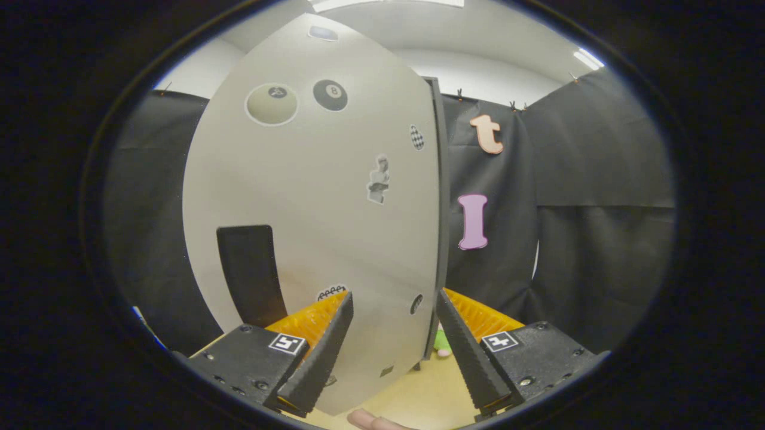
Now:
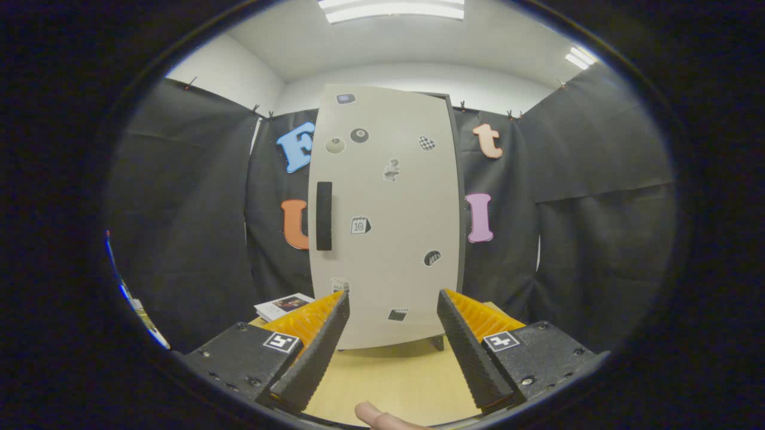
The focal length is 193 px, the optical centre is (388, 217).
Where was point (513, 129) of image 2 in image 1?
[516, 122]
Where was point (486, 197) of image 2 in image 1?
[482, 199]
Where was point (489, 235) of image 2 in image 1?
[482, 241]
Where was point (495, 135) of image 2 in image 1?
[495, 128]
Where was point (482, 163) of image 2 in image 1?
[479, 159]
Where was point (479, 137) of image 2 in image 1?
[476, 129]
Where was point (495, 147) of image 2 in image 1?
[494, 141]
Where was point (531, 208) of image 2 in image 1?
[531, 211]
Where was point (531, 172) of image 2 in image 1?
[533, 171]
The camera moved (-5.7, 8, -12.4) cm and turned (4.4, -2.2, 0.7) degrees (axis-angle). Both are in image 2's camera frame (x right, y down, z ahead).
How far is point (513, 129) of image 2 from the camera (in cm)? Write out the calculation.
Match in image 1: (516, 122)
Lens distortion: too large to triangulate
Estimated depth ≈ 94.3 cm
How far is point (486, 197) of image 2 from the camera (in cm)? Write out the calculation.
Match in image 1: (482, 199)
Lens distortion: too large to triangulate
Estimated depth ≈ 97.1 cm
